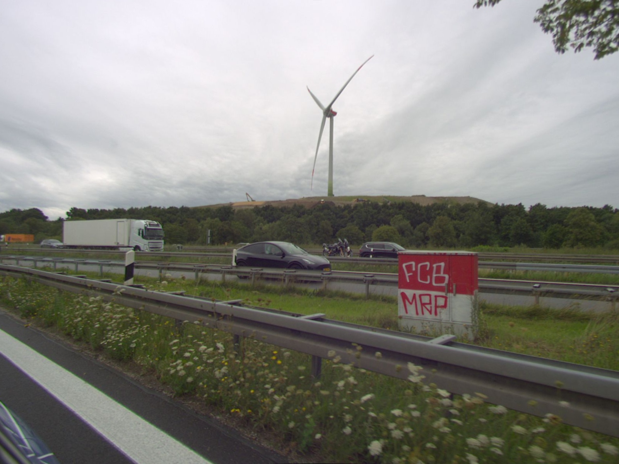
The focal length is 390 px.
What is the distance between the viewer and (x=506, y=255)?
3090 centimetres

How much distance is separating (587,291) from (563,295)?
601mm

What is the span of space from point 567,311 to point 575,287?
680mm

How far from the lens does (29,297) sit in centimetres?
848

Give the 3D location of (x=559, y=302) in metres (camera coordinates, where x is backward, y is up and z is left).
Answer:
(-7.77, -1.41, -5.11)

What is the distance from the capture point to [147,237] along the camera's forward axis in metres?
44.3

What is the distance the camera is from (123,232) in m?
43.7

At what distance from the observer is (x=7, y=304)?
28.0 ft

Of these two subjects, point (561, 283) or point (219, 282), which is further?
point (219, 282)

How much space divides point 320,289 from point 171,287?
5588mm

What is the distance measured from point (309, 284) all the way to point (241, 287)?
2786mm

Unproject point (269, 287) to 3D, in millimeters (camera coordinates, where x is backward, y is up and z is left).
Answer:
(-11857, -1666, 1211)

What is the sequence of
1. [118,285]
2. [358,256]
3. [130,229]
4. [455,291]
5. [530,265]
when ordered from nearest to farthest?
[455,291], [118,285], [358,256], [530,265], [130,229]

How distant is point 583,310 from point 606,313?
0.37m

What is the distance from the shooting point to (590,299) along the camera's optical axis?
7564 mm

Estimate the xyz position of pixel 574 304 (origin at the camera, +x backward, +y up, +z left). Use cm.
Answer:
(-766, -143, -536)

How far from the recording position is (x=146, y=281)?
1536 cm

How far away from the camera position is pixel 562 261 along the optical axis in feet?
93.9

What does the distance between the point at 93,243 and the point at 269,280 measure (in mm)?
42590

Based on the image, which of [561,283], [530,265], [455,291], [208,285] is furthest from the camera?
[530,265]

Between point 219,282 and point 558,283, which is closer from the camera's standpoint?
point 558,283

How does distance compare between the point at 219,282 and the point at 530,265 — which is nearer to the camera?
the point at 219,282

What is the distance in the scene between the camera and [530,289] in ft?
26.8
